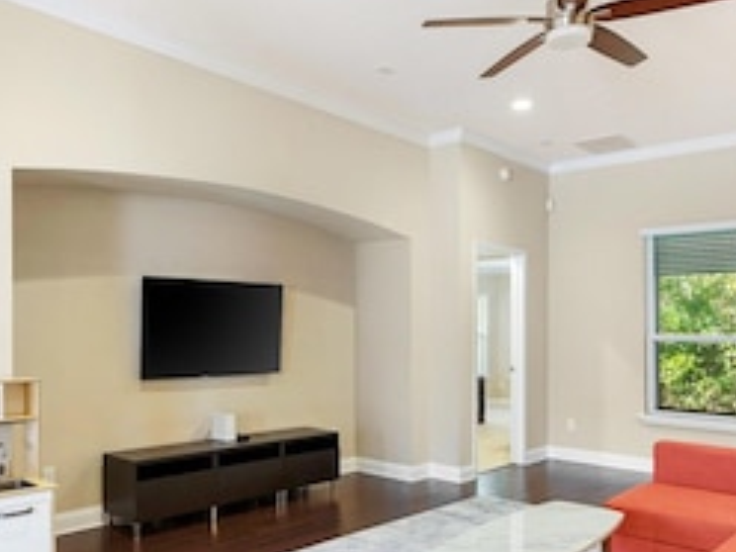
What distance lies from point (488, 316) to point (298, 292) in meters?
6.54

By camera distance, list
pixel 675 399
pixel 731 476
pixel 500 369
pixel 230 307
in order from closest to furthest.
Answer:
pixel 731 476 < pixel 230 307 < pixel 675 399 < pixel 500 369

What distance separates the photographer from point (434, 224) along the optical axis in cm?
640

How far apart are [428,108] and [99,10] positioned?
2.60m

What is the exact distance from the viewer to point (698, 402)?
656 cm

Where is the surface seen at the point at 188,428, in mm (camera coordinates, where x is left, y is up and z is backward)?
(1394, -1195, -5300)

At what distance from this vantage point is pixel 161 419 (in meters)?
5.14

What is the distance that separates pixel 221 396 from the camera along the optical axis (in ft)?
18.3

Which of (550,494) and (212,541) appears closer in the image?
(212,541)

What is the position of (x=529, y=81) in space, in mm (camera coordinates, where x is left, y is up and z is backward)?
(-1119, 1334, -5109)

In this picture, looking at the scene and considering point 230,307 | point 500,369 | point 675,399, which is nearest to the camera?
point 230,307

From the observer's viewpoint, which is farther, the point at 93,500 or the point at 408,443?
the point at 408,443

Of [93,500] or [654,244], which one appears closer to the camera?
[93,500]

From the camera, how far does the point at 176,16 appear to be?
4.12 meters

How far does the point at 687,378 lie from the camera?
21.7ft

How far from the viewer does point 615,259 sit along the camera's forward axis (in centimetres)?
702

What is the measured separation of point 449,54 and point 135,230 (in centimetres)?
247

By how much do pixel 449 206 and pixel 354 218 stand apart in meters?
1.01

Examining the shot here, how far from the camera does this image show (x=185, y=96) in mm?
4539

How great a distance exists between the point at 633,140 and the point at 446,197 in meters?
1.80

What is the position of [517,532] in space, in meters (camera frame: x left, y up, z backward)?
(-0.69, -1.20, -3.18)

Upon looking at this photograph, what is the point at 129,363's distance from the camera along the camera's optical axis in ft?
16.3

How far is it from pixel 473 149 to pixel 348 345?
212cm
